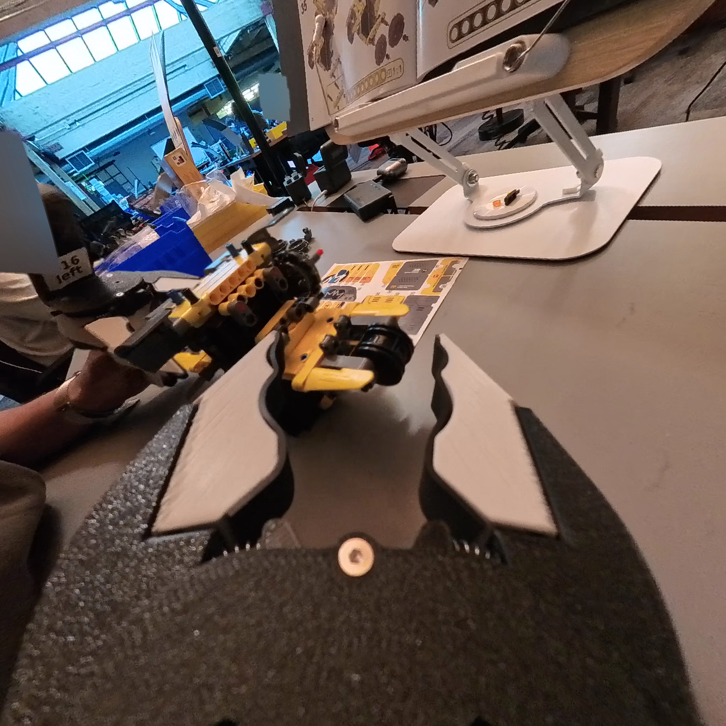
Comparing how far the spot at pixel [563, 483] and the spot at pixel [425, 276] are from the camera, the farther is the spot at pixel [425, 276].
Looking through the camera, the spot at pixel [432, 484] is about 7 cm away.
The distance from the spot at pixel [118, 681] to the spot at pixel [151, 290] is 34 cm.
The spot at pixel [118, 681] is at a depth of 4 cm.
